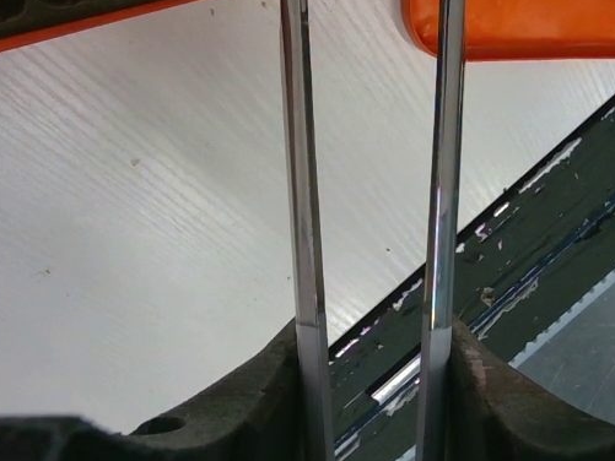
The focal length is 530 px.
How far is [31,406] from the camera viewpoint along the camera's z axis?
0.924 ft

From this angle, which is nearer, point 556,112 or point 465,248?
point 556,112

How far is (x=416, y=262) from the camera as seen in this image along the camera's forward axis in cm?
30.3

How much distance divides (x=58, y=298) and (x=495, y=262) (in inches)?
9.34

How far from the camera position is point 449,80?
0.10 metres

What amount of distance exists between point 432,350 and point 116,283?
0.636ft

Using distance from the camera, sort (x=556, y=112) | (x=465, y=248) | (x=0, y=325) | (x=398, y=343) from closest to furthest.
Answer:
1. (x=0, y=325)
2. (x=556, y=112)
3. (x=465, y=248)
4. (x=398, y=343)

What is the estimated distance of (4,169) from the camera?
228 mm

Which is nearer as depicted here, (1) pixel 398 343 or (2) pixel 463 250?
(2) pixel 463 250

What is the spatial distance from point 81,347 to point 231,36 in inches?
6.48

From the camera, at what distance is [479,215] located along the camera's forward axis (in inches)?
11.80

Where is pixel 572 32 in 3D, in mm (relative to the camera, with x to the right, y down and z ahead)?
(135, -102, 257)

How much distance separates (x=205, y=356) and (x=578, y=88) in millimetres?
252

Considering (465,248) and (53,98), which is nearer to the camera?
(53,98)

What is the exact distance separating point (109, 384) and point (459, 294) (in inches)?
8.01

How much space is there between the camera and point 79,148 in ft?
0.76

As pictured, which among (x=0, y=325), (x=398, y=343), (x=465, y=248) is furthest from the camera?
(x=398, y=343)

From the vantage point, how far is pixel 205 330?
11.30 inches

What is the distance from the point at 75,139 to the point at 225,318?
113 mm

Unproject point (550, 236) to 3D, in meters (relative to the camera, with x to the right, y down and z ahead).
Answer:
(0.154, 0.003, 0.319)

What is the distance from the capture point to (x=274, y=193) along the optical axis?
26.1 cm

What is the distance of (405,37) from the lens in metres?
0.24

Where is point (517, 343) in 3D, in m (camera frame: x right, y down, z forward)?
(0.148, 0.080, 0.355)
